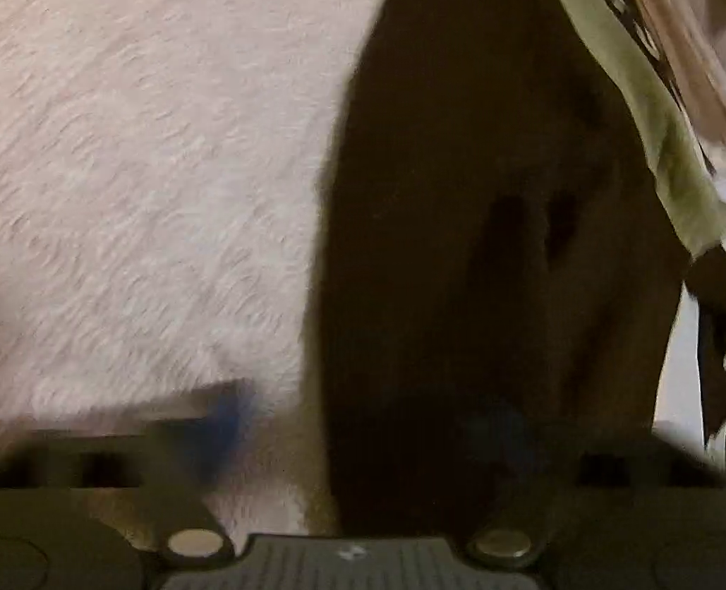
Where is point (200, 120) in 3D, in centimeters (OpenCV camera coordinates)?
(-5.9, -6.3, 17.8)

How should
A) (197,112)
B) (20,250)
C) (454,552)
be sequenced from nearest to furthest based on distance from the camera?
(454,552), (20,250), (197,112)

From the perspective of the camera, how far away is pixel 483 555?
0.198ft

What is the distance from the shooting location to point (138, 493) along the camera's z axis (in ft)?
0.235

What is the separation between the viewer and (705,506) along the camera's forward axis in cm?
6.2

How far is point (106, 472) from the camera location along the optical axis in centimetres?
8.1

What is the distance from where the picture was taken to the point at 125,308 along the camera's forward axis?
0.157 meters

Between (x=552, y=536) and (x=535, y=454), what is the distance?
2.5 centimetres

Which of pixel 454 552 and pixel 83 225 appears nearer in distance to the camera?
pixel 454 552

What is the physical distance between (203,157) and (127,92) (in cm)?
3.7

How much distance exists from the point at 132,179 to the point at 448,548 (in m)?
0.150

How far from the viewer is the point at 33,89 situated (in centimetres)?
13.8

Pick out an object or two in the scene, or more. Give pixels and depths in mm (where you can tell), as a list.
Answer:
- pale pink bedcover (47, 135): 142 mm
- olive band (639, 86)
- large dark brown garment (471, 170)

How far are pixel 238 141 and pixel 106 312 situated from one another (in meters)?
0.080

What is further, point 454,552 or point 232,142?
point 232,142

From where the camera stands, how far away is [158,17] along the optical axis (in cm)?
16.6

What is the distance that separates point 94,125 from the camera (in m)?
0.152

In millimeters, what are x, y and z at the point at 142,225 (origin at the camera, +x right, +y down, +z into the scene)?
(-73, -23, 163)
